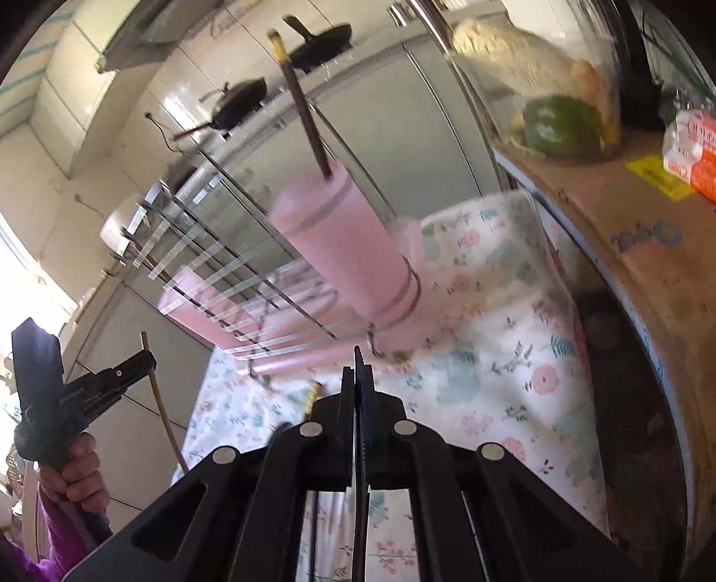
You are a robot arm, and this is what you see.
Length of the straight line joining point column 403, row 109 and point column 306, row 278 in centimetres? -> 69.5
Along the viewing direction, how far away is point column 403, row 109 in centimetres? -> 72.8
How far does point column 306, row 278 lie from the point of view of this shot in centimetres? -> 35.2
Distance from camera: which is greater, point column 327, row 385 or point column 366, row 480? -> point column 327, row 385
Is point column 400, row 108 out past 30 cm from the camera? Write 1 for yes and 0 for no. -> 1
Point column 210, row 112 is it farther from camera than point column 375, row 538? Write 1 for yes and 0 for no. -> 1
